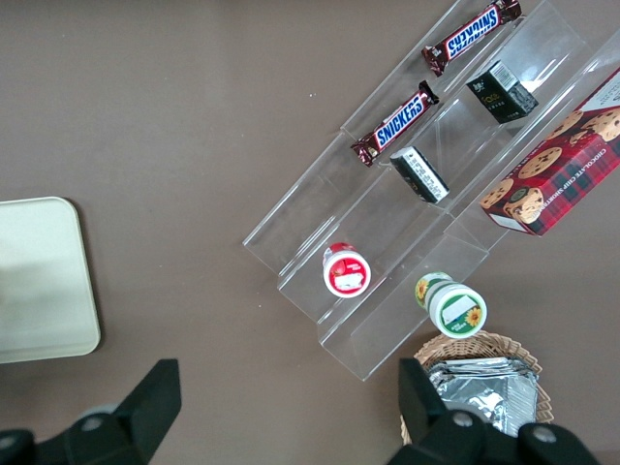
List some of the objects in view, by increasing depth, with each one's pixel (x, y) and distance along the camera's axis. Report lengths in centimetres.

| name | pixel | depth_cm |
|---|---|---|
| white jar | [455, 309] | 36.5 |
| white jar | [347, 274] | 39.3 |
| small black box | [497, 88] | 43.0 |
| candy bar | [370, 146] | 50.8 |
| wicker basket | [483, 344] | 61.9 |

